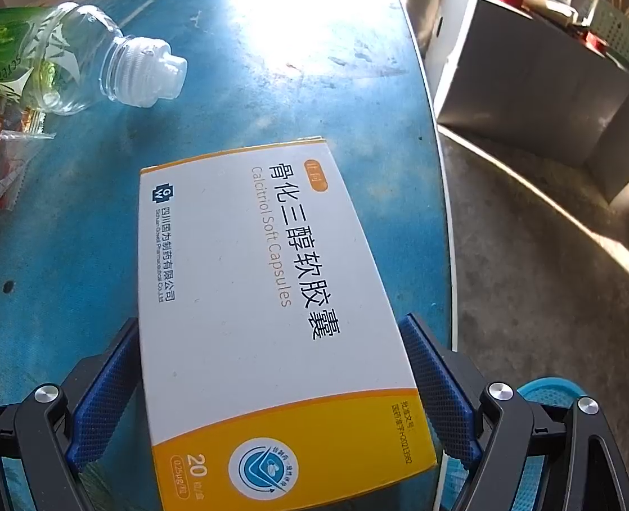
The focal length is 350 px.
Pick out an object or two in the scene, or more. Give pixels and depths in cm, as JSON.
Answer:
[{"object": "blue basket", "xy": [554, 391], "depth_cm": 33.5}, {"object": "grey cabinet", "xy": [530, 80], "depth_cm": 67.1}, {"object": "table", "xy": [265, 47], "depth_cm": 20.3}]

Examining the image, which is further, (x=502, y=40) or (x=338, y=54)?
(x=502, y=40)

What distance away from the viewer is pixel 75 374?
0.237 ft

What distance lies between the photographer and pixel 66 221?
5.07 inches

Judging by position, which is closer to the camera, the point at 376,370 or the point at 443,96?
the point at 376,370

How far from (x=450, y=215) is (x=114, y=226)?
14.8 centimetres

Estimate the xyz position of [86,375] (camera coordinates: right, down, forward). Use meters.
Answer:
(-0.059, 0.033, 0.073)

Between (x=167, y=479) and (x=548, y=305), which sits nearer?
(x=167, y=479)

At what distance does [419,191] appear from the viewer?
0.152 metres

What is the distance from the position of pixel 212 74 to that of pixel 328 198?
0.140 metres

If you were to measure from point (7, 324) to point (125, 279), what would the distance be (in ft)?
0.209

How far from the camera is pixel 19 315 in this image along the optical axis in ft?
0.346

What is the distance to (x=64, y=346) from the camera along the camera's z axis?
10.4cm

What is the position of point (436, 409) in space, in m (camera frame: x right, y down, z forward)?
(0.035, 0.043, 0.086)

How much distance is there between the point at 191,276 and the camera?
88mm

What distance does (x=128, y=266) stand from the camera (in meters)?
0.122

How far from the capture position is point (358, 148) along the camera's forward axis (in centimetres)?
16.2

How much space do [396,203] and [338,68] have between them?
107 millimetres
